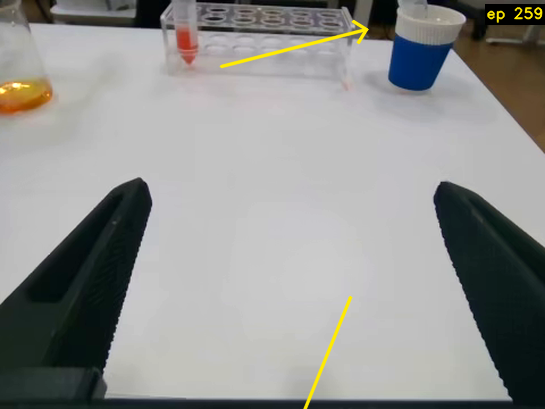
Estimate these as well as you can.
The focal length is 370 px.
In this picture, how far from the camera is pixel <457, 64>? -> 56.1 cm
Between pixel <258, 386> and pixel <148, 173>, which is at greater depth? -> Pixel <148, 173>
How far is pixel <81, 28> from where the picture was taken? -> 60.8 cm
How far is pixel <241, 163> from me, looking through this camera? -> 36.5 cm
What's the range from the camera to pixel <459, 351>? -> 23.5 cm
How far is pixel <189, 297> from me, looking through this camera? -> 25.3 cm
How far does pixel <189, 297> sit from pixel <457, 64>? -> 53.3 cm
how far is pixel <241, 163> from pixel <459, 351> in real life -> 24.0 cm
